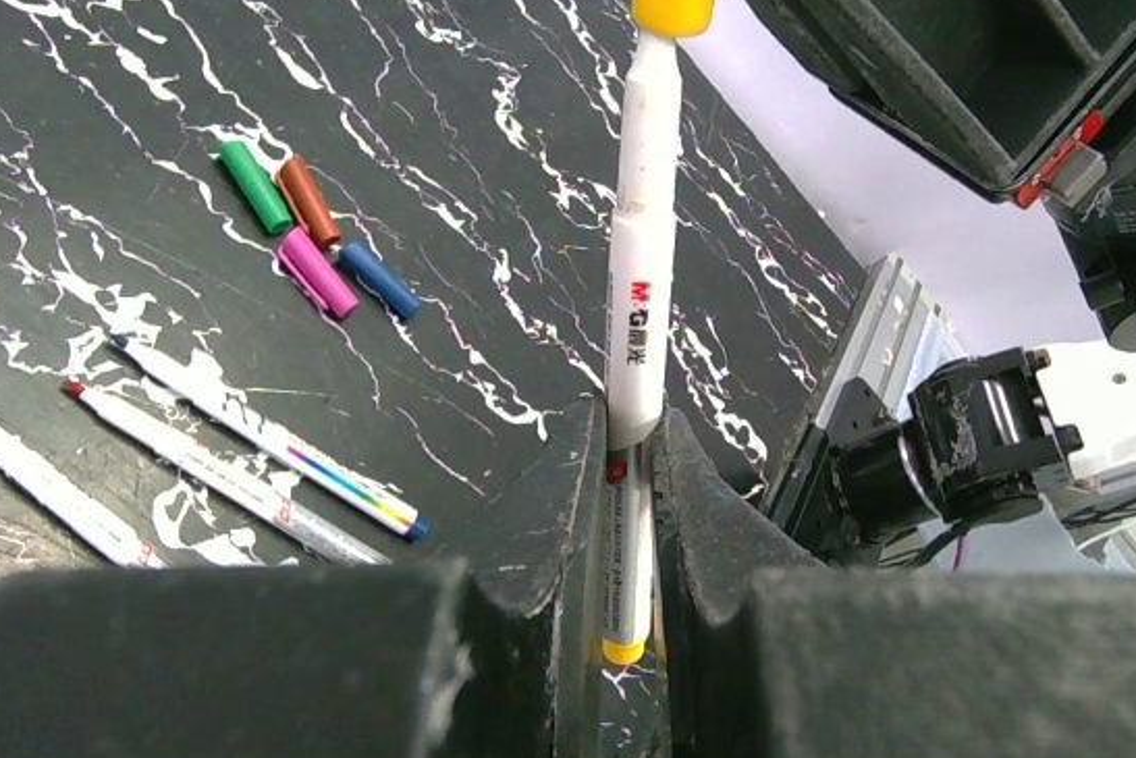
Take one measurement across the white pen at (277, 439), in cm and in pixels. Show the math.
Physical span ≈ 13.3 cm
Endpoints: (112, 335), (424, 532)
Apparent span = sqrt((424 - 112)^2 + (532 - 335)^2) = 369 px
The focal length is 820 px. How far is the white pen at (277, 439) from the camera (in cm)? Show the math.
Distance = focal length * physical span / apparent span = 820 * 13.3 / 369 = 29.6 cm
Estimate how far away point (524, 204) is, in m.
0.463
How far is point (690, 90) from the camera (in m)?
0.651
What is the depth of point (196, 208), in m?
0.331
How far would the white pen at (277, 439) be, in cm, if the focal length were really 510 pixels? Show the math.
Distance = focal length * physical span / apparent span = 510 * 13.3 / 369 = 18.4 cm
